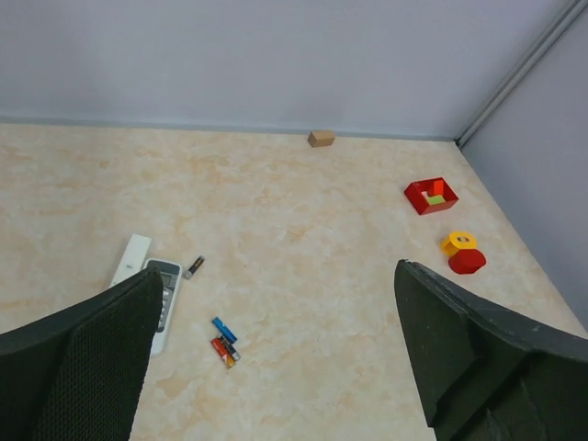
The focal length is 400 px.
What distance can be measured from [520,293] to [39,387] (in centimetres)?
87.5

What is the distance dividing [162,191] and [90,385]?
594mm

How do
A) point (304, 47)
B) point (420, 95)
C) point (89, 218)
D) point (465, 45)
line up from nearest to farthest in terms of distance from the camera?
point (89, 218) → point (304, 47) → point (465, 45) → point (420, 95)

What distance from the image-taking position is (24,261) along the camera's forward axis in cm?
51.0

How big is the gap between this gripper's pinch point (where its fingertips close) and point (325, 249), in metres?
0.54

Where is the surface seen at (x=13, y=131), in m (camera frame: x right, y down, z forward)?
(-0.453, -0.143, 0.623)

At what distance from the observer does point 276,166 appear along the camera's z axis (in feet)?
2.54

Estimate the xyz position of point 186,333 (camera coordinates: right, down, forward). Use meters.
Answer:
(-0.144, 0.150, 0.525)

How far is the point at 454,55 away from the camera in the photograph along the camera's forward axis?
847 mm

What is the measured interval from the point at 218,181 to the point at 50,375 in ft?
2.12

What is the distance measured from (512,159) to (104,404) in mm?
1066

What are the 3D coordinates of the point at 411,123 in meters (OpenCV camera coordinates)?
(0.287, -0.238, 0.980)

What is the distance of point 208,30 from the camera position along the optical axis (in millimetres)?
642

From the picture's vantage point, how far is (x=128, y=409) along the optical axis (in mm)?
112

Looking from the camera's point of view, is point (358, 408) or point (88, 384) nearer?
point (88, 384)

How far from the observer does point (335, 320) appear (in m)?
0.61

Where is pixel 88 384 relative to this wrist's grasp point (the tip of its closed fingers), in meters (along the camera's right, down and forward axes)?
(-0.042, 0.017, -0.063)

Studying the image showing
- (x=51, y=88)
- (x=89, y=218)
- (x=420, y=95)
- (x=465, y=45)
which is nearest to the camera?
(x=89, y=218)

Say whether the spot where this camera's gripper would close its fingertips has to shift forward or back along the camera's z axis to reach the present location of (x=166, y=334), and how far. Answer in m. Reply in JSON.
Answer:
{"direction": "forward", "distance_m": 0.364}

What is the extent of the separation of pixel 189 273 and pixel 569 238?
2.613 feet

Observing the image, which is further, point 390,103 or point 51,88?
point 390,103

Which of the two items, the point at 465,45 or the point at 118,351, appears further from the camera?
the point at 465,45

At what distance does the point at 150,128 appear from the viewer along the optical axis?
28.62 inches

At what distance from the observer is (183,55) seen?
2.170ft

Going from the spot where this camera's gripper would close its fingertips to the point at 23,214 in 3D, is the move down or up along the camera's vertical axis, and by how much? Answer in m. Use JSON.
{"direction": "up", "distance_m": 0.028}

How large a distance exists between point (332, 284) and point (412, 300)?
1.702 ft

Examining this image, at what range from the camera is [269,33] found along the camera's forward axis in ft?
2.23
